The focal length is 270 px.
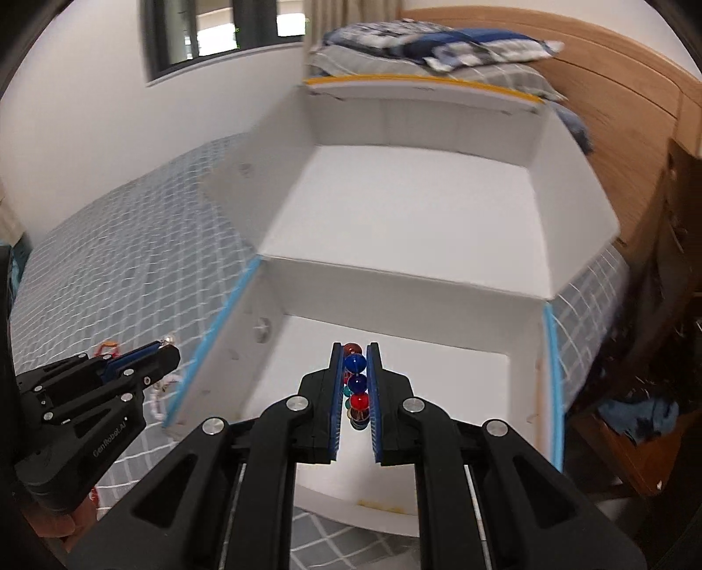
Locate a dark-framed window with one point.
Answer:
(219, 31)

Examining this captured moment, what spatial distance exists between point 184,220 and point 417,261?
671 mm

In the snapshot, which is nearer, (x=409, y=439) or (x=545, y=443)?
(x=409, y=439)

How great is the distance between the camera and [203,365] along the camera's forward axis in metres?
0.226

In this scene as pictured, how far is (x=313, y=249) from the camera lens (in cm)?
29.4

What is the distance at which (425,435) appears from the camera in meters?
0.060

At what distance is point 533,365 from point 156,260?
740mm

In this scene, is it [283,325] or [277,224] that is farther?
[283,325]

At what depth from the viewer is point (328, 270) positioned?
0.291 meters

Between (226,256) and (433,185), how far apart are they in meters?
0.417

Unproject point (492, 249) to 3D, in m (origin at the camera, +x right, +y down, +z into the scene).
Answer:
(0.145, -0.039, 0.265)

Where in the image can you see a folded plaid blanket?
[430, 44]

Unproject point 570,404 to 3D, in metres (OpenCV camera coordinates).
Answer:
(0.324, 0.183, 0.288)

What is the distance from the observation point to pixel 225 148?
0.866 meters

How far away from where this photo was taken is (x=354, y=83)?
0.944 ft

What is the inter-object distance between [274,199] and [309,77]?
93.1cm

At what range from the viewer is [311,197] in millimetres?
335

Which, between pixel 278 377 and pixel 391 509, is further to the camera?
pixel 278 377

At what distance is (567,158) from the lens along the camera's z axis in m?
0.204
